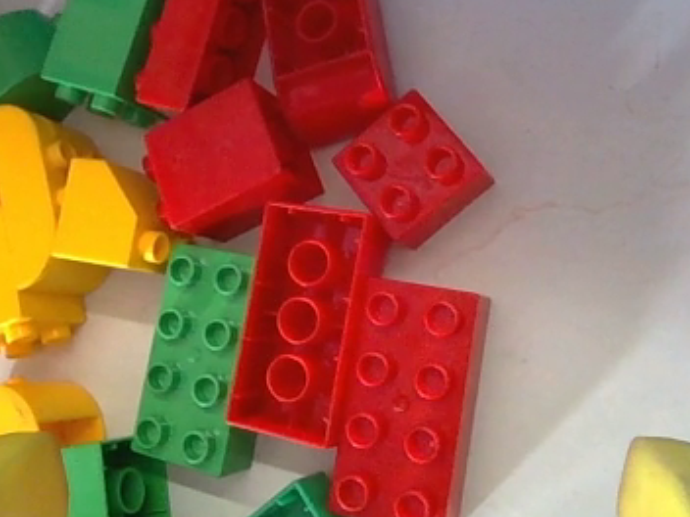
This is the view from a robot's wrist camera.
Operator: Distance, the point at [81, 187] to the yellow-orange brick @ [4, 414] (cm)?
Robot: 7.2 cm
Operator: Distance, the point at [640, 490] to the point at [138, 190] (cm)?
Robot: 17.8 cm
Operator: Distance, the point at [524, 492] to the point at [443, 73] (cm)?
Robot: 12.1 cm
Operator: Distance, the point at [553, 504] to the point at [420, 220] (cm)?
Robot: 8.2 cm
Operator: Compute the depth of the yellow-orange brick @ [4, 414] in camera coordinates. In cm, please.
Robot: 23.3 cm
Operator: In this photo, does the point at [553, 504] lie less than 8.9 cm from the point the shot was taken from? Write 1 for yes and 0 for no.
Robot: 0
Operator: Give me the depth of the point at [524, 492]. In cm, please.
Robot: 21.0 cm
